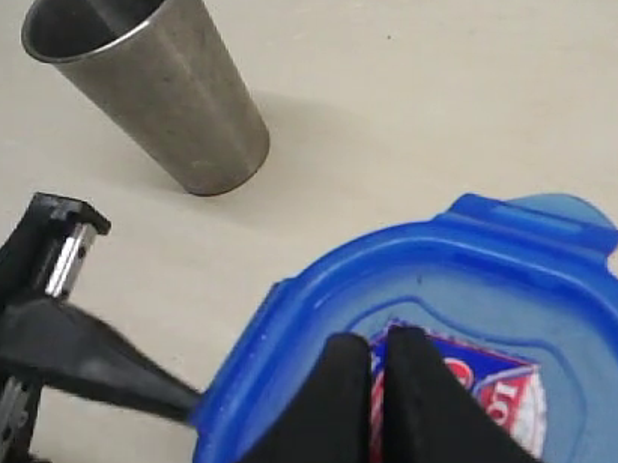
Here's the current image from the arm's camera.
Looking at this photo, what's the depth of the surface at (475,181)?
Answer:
about 14.6 in
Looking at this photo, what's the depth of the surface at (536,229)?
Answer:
about 5.2 in
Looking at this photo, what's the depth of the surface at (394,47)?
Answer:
about 17.8 in
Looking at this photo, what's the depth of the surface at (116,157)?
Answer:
about 18.9 in
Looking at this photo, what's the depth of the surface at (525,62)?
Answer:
about 16.0 in
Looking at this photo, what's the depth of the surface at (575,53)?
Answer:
about 15.6 in
